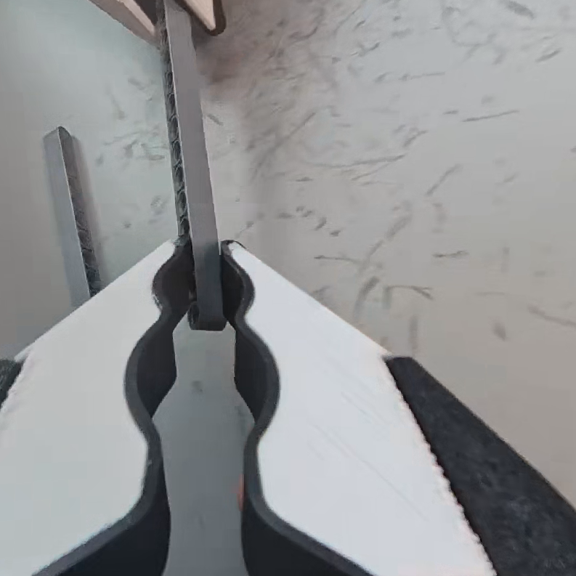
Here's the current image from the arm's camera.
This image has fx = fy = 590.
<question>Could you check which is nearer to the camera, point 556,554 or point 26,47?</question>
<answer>Point 556,554.</answer>
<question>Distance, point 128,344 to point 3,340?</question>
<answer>13.6 cm.</answer>
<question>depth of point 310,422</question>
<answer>8.5 cm.</answer>
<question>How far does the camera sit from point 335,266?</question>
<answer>16.0 cm.</answer>
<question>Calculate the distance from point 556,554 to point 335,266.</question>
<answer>9.8 cm.</answer>
